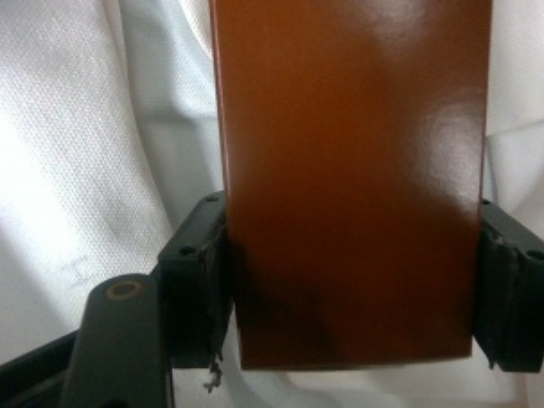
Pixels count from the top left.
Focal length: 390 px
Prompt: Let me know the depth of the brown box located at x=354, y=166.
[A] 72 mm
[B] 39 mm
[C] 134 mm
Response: A

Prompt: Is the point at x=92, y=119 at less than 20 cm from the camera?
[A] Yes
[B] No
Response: A

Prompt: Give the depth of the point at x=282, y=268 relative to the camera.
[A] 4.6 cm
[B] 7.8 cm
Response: B

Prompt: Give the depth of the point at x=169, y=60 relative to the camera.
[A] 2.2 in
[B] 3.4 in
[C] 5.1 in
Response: C

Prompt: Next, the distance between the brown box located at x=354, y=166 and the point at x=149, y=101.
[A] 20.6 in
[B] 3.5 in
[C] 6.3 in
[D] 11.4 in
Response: B

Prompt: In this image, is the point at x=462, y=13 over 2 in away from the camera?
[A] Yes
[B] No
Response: A

